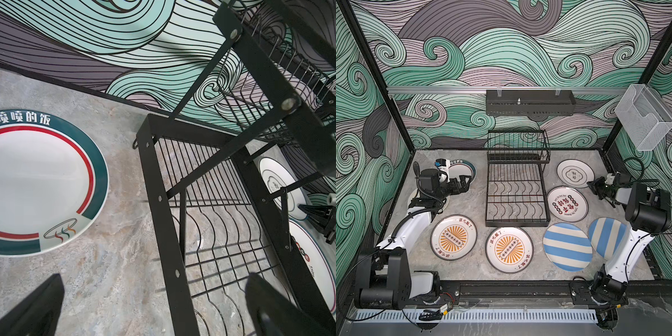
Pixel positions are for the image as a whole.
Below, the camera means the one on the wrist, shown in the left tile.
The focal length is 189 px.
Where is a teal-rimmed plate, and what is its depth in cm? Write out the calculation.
Position in the image: (14, 186)
Edges: (12, 109), (12, 256)
Size in the image = 256 − 109 = 147 px
Physical size ≈ 19.0 cm
Depth = focal length × physical size / size in the image = 189 × 19.0 / 147 = 24.4 cm
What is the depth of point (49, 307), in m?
0.079
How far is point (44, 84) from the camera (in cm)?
34.9
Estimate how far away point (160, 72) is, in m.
0.440
